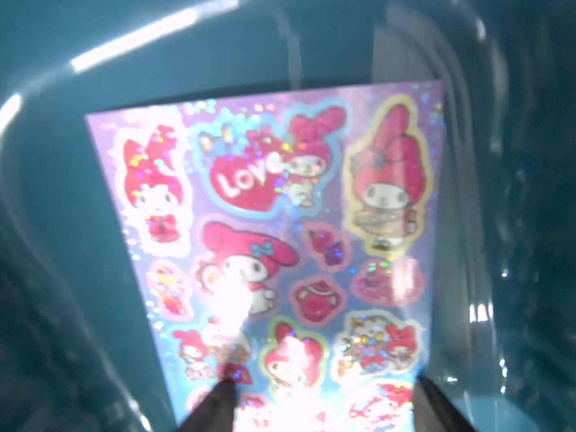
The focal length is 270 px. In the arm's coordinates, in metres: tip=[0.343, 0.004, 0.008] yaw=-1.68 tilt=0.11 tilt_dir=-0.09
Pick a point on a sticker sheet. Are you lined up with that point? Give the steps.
Sticker sheet: pixel (274, 195)
Where the gripper would land: (319, 394)
Offset right in the picture ≈ -0.012 m
Offset up in the picture ≈ 0.066 m
Picture right, in the arm's axes = (cos(yaw), sin(yaw)) = (cos(-1.68), sin(-1.68)) = (-0.109, -0.994)
Picture up, in the arm's axes = (-sin(yaw), cos(yaw)) = (0.994, -0.109)
Move = offset right · picture right + offset up · picture up = -0.012 · (-0.109, -0.994) + 0.066 · (0.994, -0.109) = (0.067, 0.005) m
Target = tip + move = (0.343, 0.004) + (0.067, 0.005) = (0.410, 0.009) m
Length of the move = √(0.067² + 0.005²) = 0.067 m
Lined up (within 0.02 m)? 0.067 ≥ 0.02, so no
